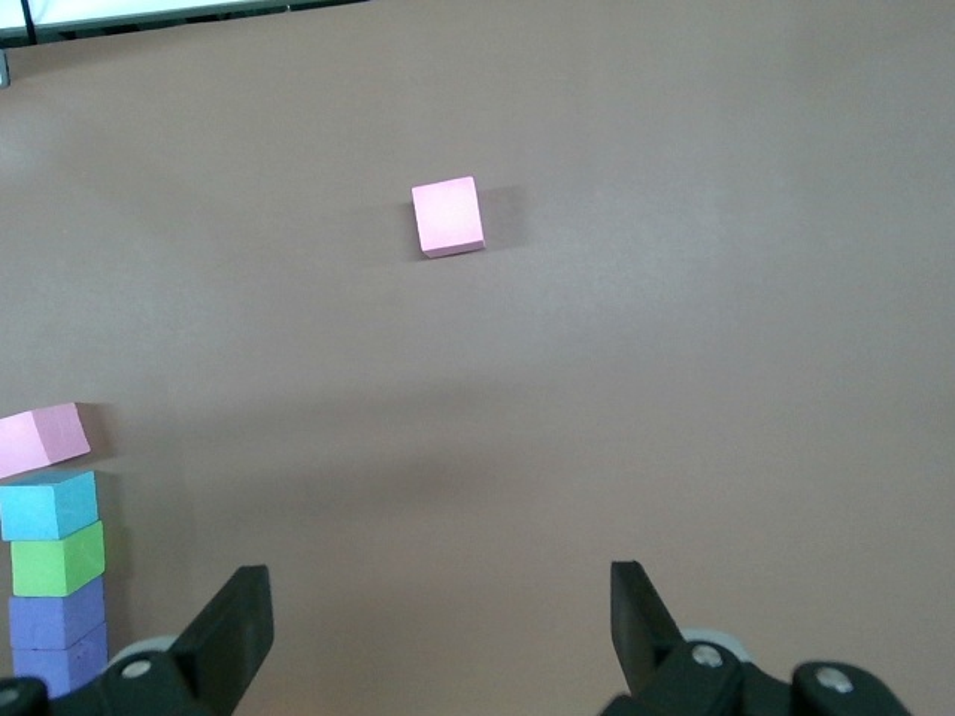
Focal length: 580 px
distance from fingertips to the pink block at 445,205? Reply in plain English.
The distance from the fingertips to the pink block at 445,205 is 44.1 cm.
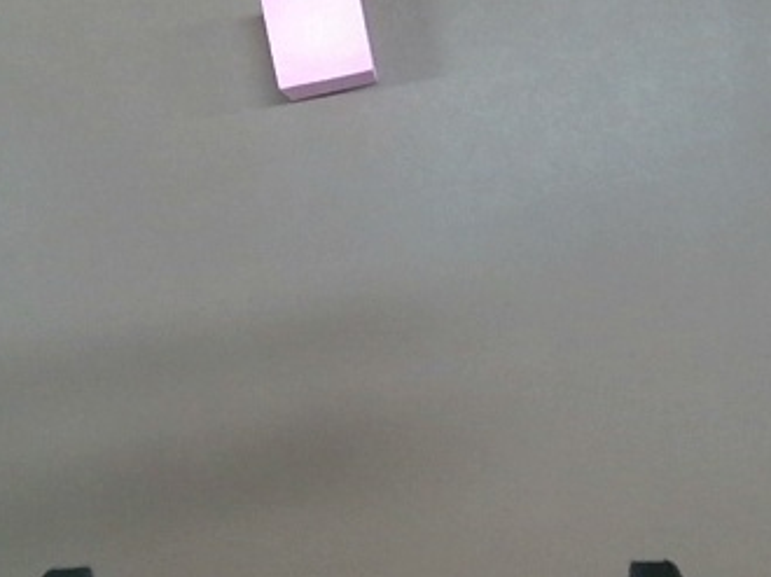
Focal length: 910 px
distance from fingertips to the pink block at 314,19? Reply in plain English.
The distance from the fingertips to the pink block at 314,19 is 44.6 cm.
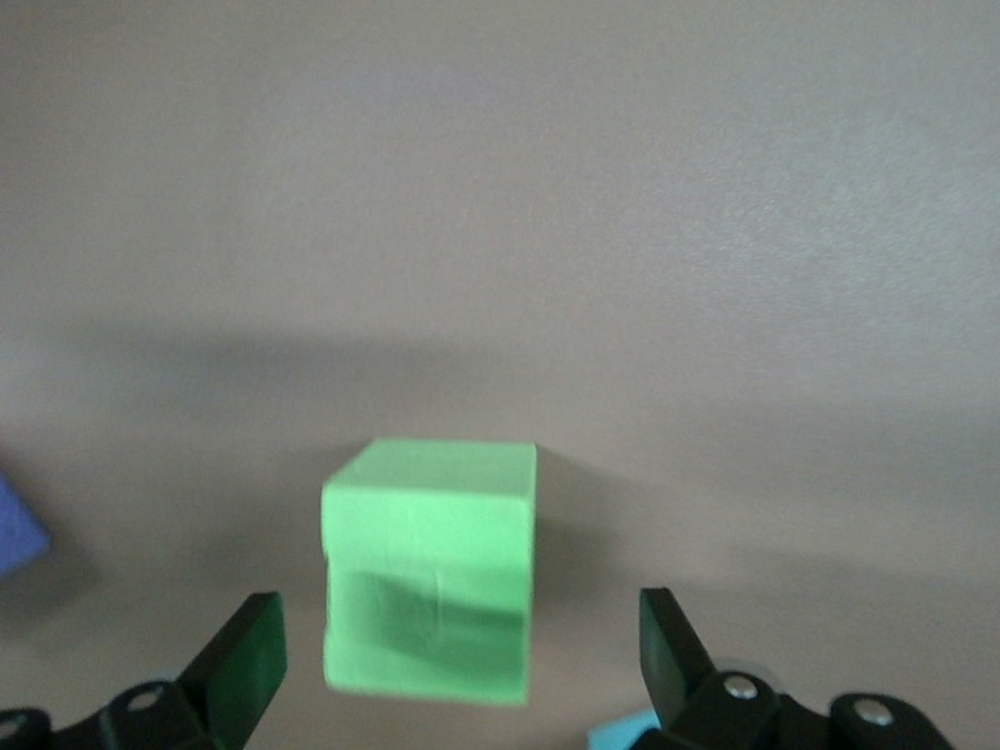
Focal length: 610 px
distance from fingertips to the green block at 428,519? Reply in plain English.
The distance from the fingertips to the green block at 428,519 is 2.3 cm.
